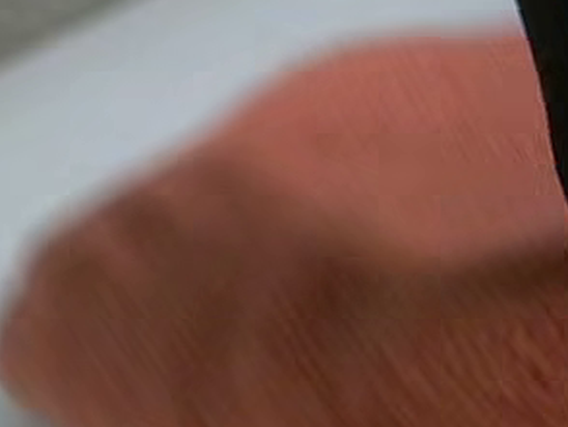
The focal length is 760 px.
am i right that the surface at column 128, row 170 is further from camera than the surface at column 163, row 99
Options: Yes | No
No
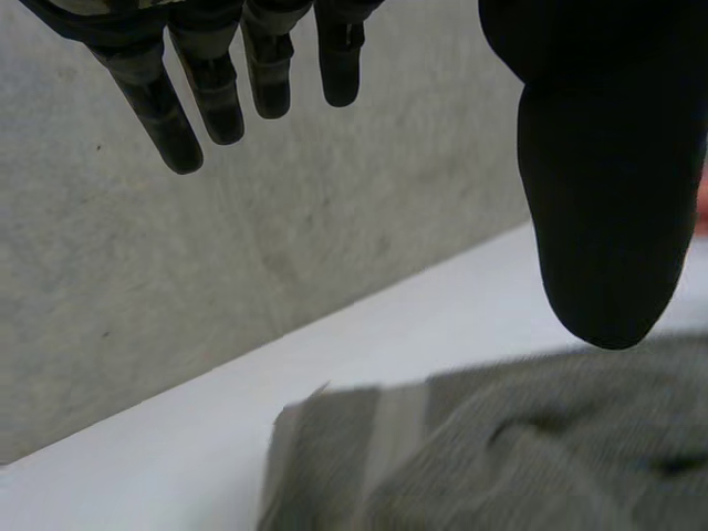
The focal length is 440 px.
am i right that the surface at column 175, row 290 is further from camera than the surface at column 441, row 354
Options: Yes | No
Yes
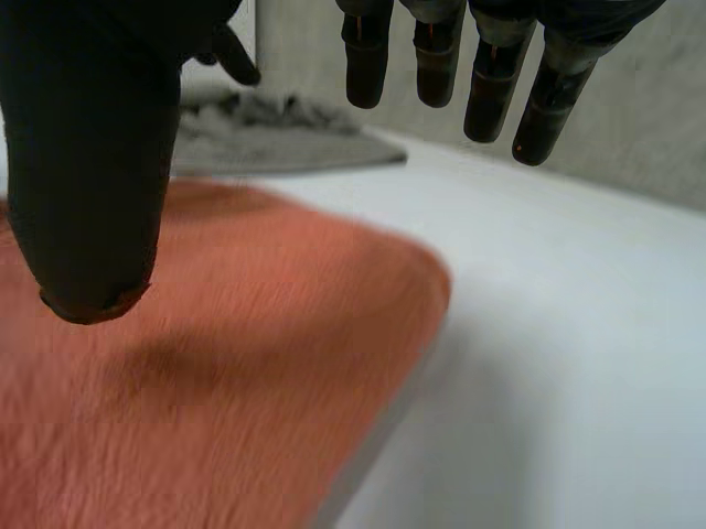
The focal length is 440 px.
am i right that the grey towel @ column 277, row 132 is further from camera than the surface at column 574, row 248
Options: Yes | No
Yes
